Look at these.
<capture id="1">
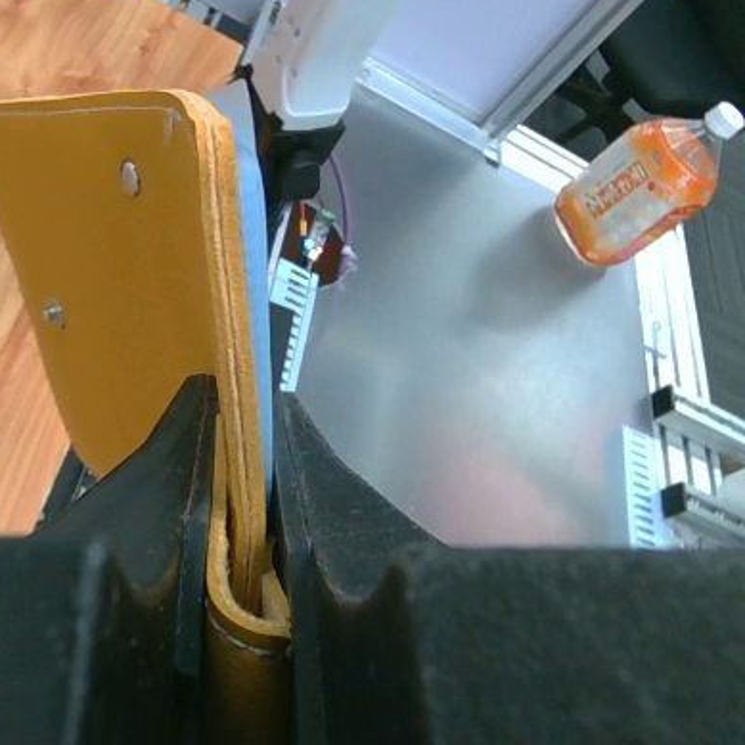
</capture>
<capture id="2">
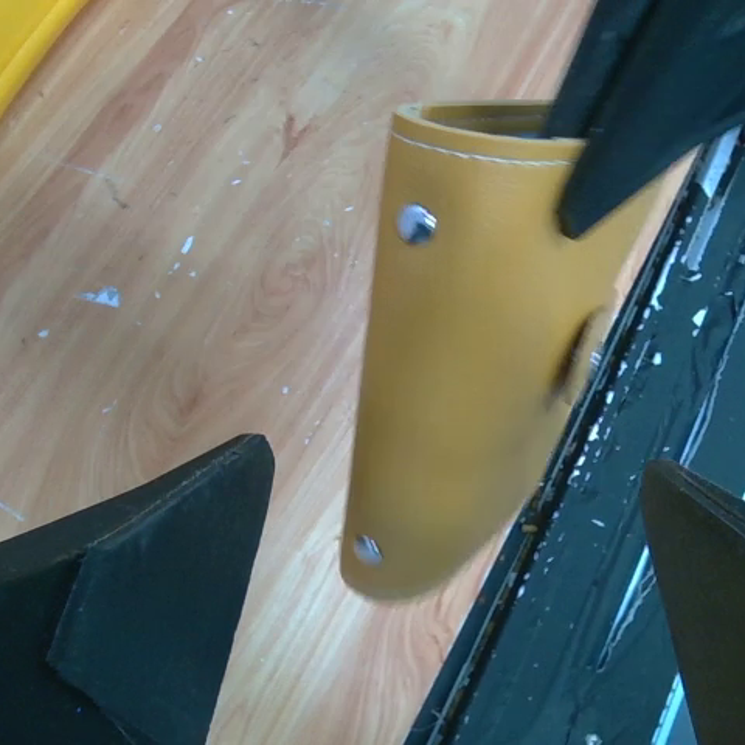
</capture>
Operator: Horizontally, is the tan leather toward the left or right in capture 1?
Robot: Left.
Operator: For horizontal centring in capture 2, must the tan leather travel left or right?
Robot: Left.
